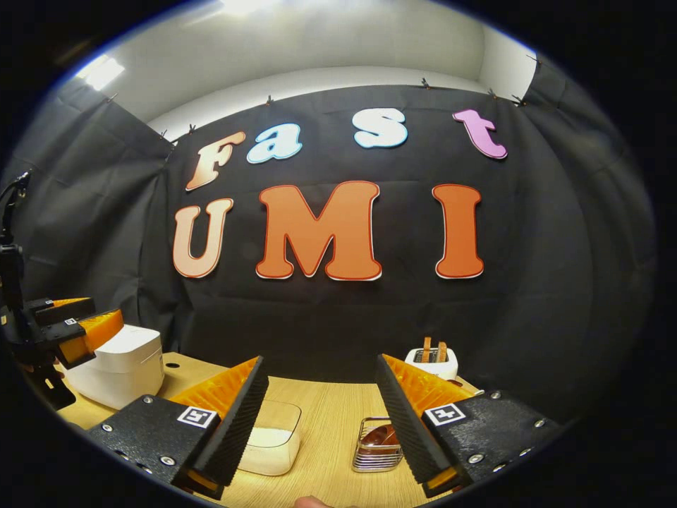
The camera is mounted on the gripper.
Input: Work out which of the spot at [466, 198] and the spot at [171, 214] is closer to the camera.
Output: the spot at [466, 198]
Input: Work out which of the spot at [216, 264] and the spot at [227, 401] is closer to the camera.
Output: the spot at [227, 401]
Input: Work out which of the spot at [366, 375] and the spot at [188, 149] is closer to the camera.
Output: the spot at [366, 375]
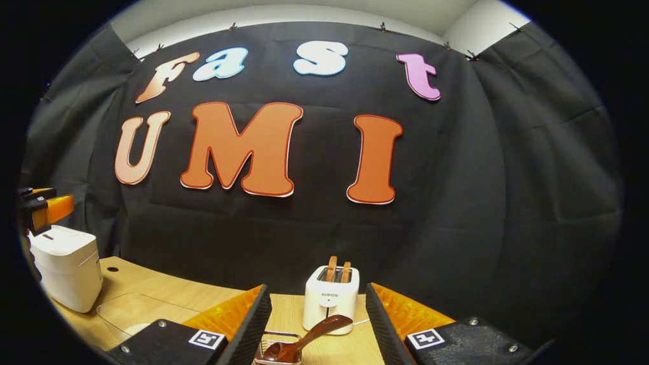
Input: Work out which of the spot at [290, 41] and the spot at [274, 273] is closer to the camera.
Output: the spot at [274, 273]
